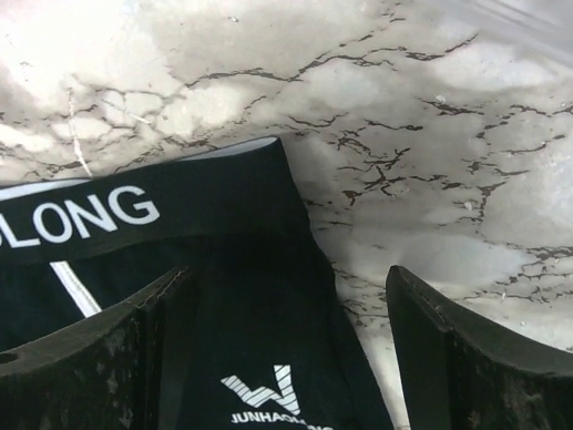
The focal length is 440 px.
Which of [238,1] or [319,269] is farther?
[319,269]

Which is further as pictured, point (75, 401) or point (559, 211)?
point (559, 211)

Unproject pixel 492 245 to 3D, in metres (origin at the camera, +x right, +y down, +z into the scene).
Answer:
(0.067, 0.010, 0.137)

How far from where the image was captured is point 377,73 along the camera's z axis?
0.120 m

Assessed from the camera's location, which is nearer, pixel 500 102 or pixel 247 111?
pixel 500 102

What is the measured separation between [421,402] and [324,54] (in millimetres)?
95

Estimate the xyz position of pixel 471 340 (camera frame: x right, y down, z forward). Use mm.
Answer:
(35, 24, 79)

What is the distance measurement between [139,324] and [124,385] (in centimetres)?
1.3

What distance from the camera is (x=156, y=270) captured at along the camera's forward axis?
17.5 centimetres

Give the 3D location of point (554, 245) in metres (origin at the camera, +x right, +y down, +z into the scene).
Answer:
(0.084, 0.010, 0.131)

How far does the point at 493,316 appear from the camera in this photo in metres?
0.150

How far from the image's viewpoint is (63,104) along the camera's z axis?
0.156 m

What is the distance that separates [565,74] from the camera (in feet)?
0.351

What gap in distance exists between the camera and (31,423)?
6.2cm

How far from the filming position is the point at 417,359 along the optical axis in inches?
4.11

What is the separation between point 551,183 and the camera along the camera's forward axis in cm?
12.2

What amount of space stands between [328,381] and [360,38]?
131 mm

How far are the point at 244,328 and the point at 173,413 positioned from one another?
55 millimetres

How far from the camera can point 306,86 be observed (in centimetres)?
12.8

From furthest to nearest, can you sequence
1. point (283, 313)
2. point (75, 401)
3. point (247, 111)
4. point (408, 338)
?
point (283, 313), point (247, 111), point (408, 338), point (75, 401)

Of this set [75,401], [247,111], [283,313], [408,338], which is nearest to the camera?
[75,401]

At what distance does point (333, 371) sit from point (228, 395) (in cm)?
6.1
